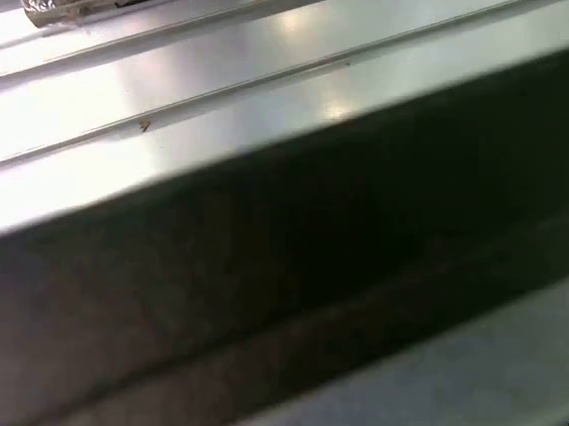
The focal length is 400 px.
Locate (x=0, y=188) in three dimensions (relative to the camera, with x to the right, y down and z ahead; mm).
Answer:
(-133, -12, 185)

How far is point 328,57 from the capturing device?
211 millimetres

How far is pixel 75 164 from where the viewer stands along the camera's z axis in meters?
0.191

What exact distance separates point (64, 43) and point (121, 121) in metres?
0.048

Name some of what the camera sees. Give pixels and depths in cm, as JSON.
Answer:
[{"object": "ribbed table", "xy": [215, 79], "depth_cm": 20.3}]

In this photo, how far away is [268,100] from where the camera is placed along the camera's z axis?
0.205 m

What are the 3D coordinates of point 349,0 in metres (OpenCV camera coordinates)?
(0.035, -0.116, 0.216)

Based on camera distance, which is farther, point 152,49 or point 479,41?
point 479,41

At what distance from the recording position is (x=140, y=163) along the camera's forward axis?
19.5 centimetres

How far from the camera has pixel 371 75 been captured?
213mm

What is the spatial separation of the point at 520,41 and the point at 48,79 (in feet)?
0.833

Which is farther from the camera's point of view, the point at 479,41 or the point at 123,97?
the point at 479,41

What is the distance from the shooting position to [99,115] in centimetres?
19.5

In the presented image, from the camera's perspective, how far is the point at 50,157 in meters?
0.190

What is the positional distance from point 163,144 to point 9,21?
0.317ft

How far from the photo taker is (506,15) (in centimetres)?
22.6
